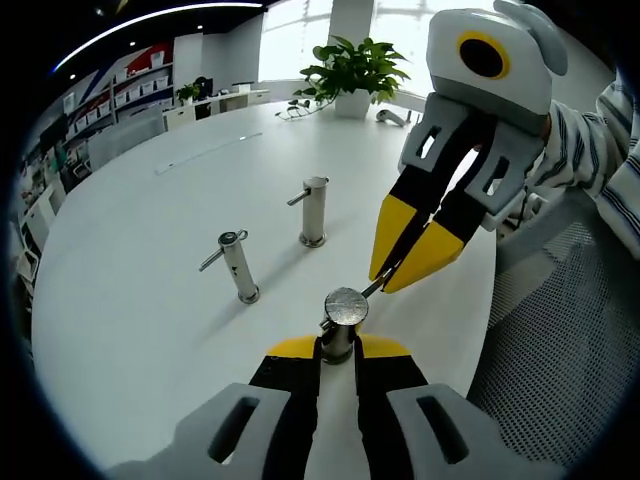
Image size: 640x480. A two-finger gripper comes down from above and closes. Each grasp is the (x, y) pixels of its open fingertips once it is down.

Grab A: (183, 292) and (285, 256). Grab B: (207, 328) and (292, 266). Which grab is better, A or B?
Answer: A

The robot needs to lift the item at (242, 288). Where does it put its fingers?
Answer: [[223, 311], [247, 244]]

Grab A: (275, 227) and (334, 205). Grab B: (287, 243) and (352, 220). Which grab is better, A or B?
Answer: A

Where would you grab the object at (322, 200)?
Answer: [[279, 205], [348, 222]]

